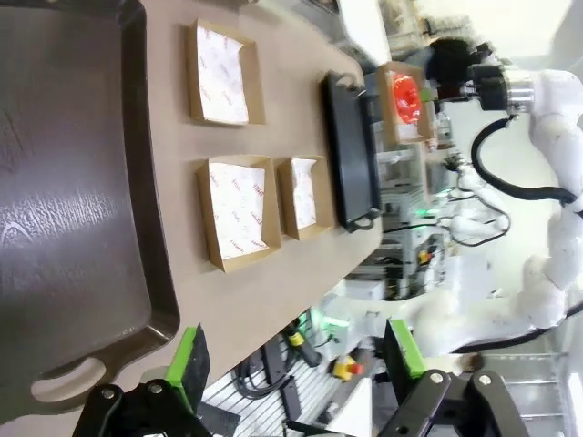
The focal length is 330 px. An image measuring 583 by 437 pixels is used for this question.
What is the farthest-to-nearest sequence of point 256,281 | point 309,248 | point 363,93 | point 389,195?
point 389,195, point 363,93, point 309,248, point 256,281

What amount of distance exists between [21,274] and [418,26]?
15.180 feet

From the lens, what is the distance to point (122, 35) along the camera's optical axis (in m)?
0.292

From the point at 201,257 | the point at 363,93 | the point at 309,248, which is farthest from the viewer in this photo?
the point at 363,93

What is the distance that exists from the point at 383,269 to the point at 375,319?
168.5 centimetres

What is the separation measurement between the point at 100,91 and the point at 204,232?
0.215 m

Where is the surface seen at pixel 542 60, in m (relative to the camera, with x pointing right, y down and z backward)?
(3.421, -2.212, -3.137)

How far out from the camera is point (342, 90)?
0.812 meters

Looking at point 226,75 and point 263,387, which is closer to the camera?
point 226,75

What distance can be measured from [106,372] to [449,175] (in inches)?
115.78

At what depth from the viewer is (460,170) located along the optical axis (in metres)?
2.527

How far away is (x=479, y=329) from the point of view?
715mm

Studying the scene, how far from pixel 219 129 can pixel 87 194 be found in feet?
0.711

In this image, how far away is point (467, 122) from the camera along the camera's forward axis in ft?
13.288

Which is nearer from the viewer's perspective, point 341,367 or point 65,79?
point 65,79

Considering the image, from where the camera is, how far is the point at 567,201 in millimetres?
468

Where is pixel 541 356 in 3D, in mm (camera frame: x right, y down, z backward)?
(3618, 1931, -3491)

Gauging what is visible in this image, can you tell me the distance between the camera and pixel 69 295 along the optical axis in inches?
10.00

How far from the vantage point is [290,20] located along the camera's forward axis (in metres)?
0.613

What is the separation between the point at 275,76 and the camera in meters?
0.559

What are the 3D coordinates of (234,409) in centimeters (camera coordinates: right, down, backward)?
(-12.5, 41.1, -64.1)

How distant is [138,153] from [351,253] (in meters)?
0.611

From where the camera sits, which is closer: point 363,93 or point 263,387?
point 263,387
